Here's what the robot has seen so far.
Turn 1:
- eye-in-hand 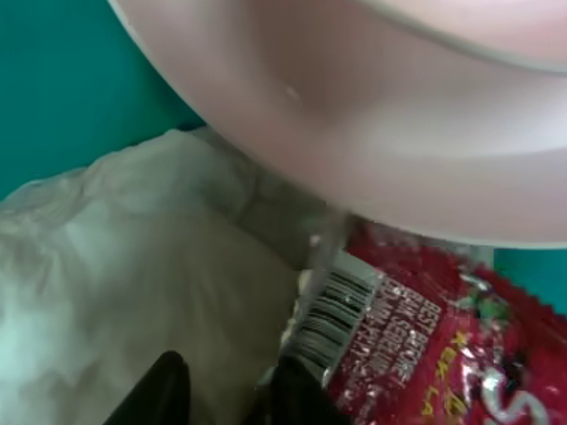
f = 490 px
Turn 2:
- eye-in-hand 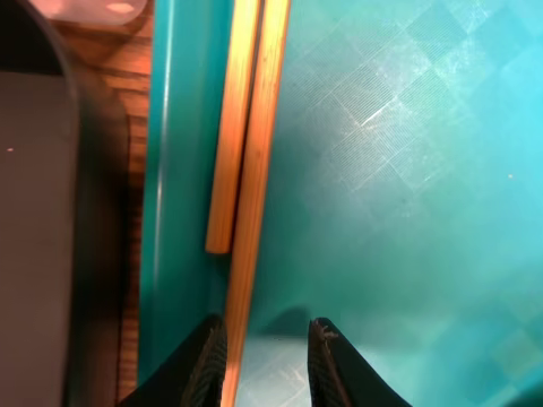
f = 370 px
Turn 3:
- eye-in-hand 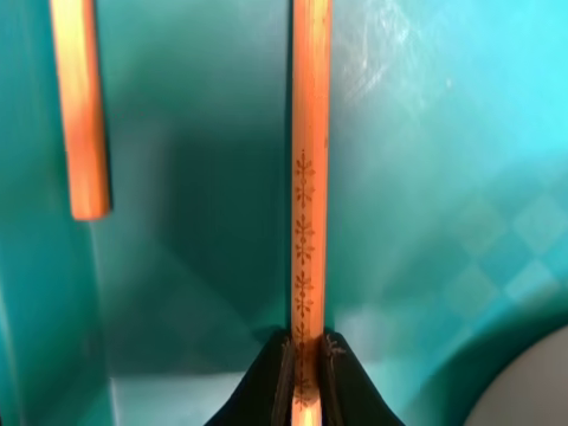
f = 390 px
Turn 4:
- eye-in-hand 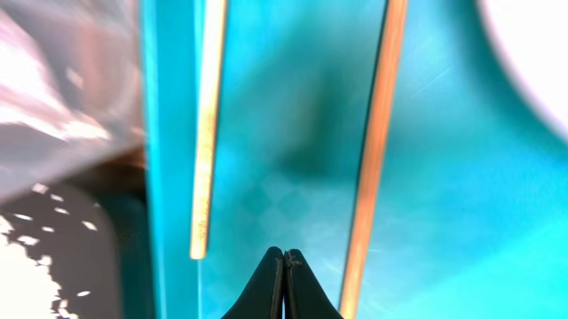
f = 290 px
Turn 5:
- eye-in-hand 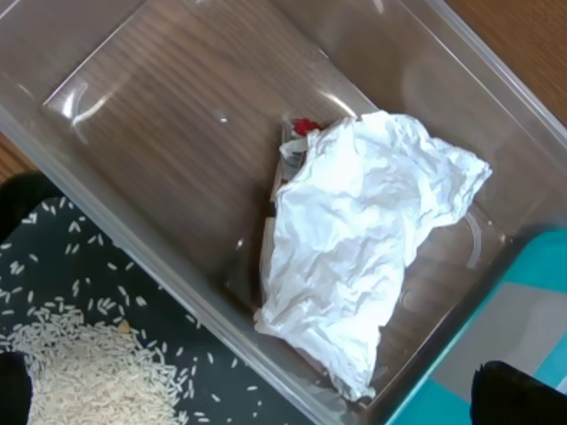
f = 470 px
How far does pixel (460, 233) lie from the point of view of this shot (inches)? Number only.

13

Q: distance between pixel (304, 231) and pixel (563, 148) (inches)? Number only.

5

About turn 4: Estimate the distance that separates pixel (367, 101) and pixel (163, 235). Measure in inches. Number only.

4

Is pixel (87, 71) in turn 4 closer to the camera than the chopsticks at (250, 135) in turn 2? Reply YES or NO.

NO

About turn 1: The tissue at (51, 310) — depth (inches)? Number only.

4

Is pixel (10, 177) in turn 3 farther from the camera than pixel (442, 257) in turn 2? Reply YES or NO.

NO

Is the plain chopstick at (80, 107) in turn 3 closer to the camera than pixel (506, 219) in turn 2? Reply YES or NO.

YES

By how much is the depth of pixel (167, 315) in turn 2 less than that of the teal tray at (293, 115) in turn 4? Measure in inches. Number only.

1

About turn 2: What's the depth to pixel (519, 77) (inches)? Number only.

4

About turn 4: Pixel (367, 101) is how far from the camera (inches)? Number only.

4

